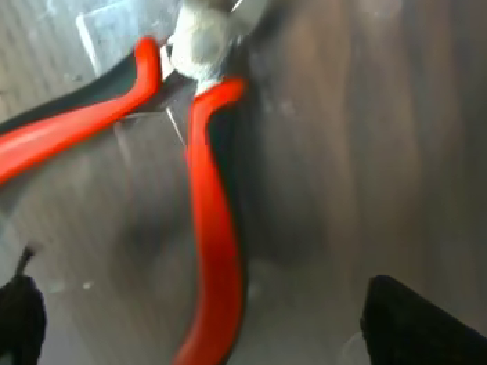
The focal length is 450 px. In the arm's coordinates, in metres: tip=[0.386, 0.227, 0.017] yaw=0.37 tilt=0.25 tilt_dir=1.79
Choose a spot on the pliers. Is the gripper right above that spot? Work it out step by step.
Pliers: at (205, 179)
Where the gripper would land: (197, 273)
Error right in the image: about 0.001 m
Error up in the image: about 0.024 m
Image right, in the arm's axes = (cos(yaw), sin(yaw)) = (cos(0.37), sin(0.37)) = (0.932, 0.362)
Image up, in the arm's axes = (-sin(yaw), cos(yaw)) = (-0.362, 0.932)
Move = error right * image right + error up * image up = 0.001 * (0.932, 0.362) + 0.024 * (-0.362, 0.932) = (-0.008, 0.023) m
New position = tip + move = (0.386, 0.227) + (-0.008, 0.023) = (0.378, 0.250) m
Distance to move = sqrt((-0.008)^2 + 0.023^2) = 0.024 m
Lined up (within 0.02 m)? 0.024 >= 0.02, so no
